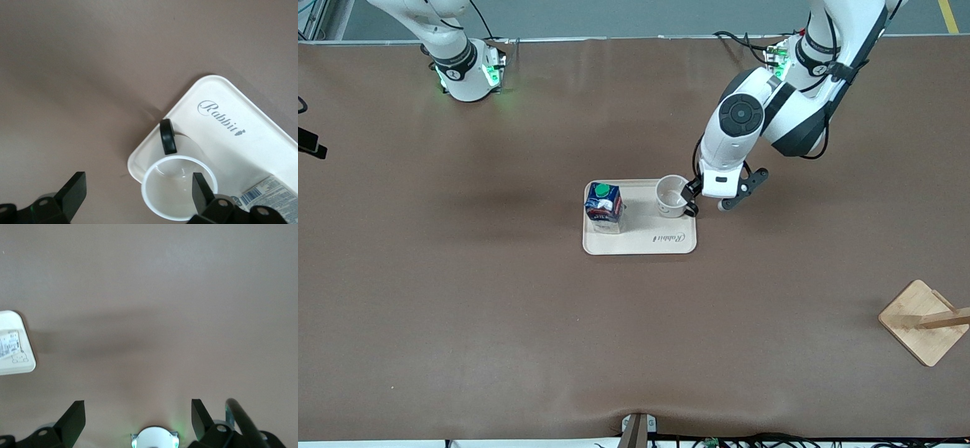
**How far should you strafe to line up with the cup at (179, 205) (m)? Answer in a sentence.**
With respect to the gripper tips, the lateral displacement of the cup at (179, 205) is 0.052 meters to the right.

**Which one, up or down in the camera frame, makes the tool point straight at the cup at (179, 205)? Answer in a sentence.**
Seen from the hand camera, aiming at the cup at (179, 205) calls for a shift down.

**how far forward must the claw go to be level with the cup at (179, 205)
(in m) Answer in a sentence.**
Along where the gripper points, the separation between its tips and the cup at (179, 205) is 0.087 meters.

